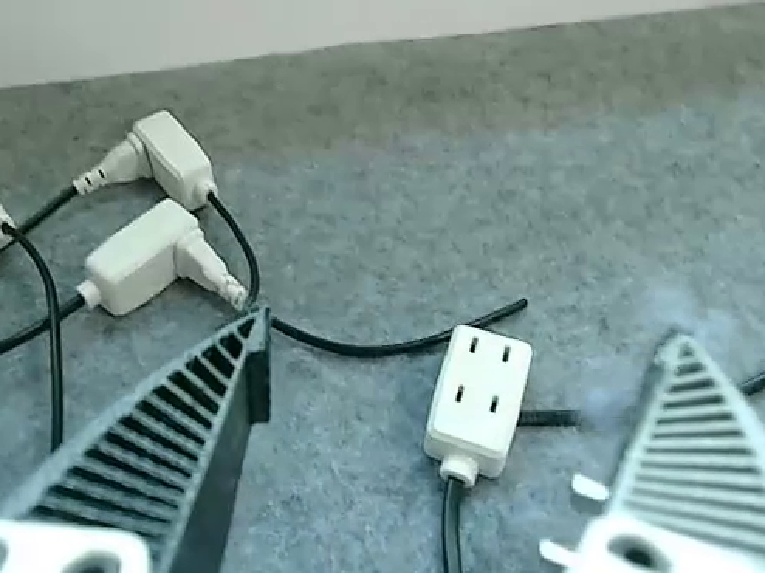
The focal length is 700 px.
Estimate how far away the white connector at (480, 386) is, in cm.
21.1
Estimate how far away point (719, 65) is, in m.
0.339
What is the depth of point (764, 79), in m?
0.332
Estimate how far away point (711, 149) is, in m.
0.302
